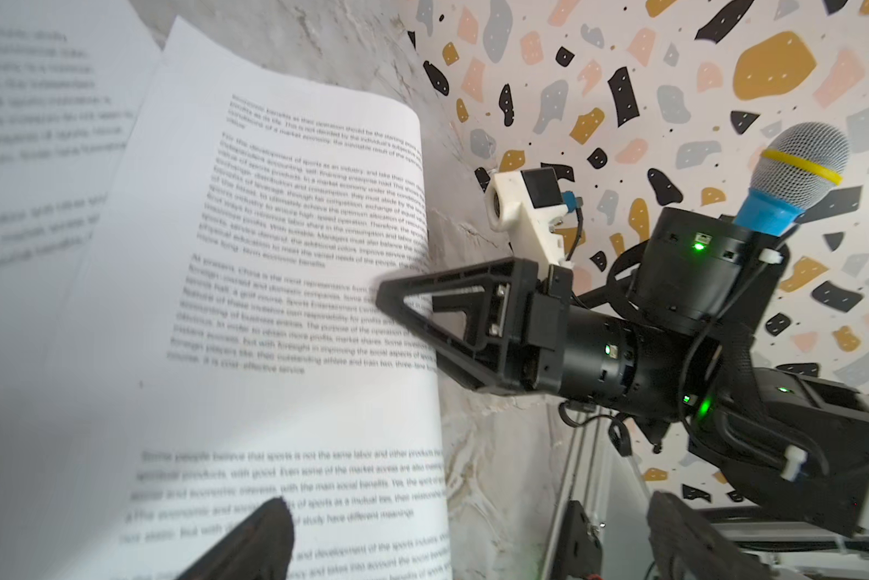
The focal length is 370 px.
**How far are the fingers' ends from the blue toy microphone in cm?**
30.6

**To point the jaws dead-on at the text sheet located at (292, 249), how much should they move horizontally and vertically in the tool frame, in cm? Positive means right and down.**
[-9.3, -2.6]

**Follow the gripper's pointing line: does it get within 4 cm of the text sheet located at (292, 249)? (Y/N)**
N.

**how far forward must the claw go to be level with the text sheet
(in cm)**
12.9

